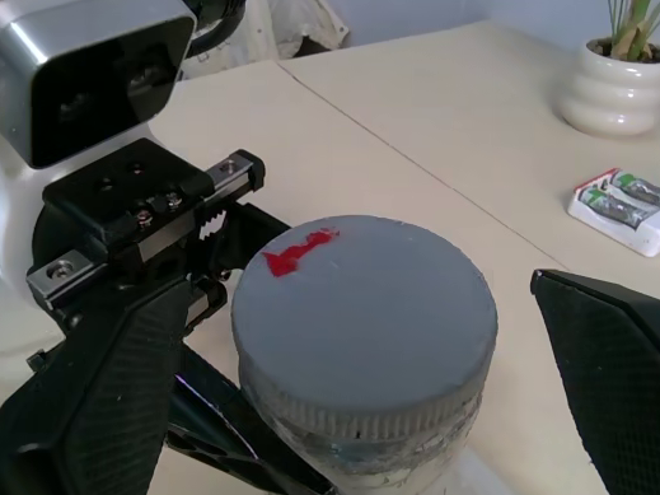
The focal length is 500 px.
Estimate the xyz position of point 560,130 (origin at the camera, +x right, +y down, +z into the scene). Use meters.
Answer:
(0.251, -0.128, 0.551)

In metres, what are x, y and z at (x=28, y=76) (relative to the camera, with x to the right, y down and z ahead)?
(-0.055, -0.031, 0.091)

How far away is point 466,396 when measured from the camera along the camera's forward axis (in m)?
0.087

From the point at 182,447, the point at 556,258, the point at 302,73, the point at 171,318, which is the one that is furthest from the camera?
the point at 302,73

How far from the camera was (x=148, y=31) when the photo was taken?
10.3 centimetres

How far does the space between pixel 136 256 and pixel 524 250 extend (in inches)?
13.00

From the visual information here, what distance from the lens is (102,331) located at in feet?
0.232

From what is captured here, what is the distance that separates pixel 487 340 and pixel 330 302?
2.9 centimetres

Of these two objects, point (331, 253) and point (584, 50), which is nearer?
point (331, 253)

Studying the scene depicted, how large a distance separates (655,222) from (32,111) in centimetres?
42.4

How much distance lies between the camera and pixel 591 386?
83 mm

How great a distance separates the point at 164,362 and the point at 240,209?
0.082 m

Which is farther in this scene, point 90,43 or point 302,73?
point 302,73

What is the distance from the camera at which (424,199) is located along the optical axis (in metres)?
0.444

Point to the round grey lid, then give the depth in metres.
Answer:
[364, 312], 0.091 metres

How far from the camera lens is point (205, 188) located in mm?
143

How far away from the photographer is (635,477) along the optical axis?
0.071 m

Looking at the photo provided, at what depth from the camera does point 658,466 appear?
6.6 centimetres
